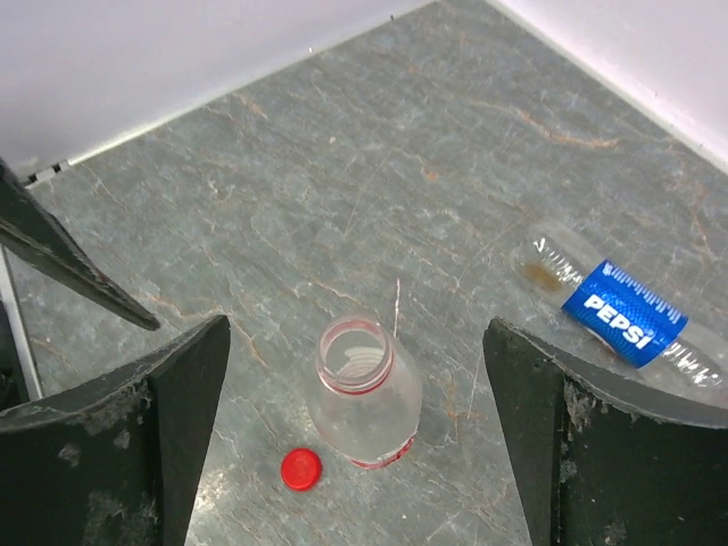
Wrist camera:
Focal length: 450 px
Input: Which is nearest the camera out of the point at (466, 348) and the point at (683, 178)?
[1] the point at (466, 348)
[2] the point at (683, 178)
Output: 1
Input: Camera-to-point at (565, 460) range?
[1] 439 millimeters
[2] 93 millimeters
[3] 202 millimeters
[4] 43 millimeters
Output: 2
Input: Along the viewing direction, how far away is the point at (613, 155)?
[1] 498 millimeters
[2] 335 millimeters
Output: 1
Input: Is the point at (672, 83) nearer the camera than the point at (398, 526) is?
[1] No
[2] Yes
Output: 1
Input: Give the 3D distance separating the point at (672, 83) and the point at (398, 526).
[1] 123 millimeters
[2] 558 millimeters
[3] 1190 millimeters
[4] 262 millimeters
Output: 2
Input: Distance of the point at (703, 157) from the lens?
[1] 491 millimeters
[2] 1050 millimeters
Output: 1
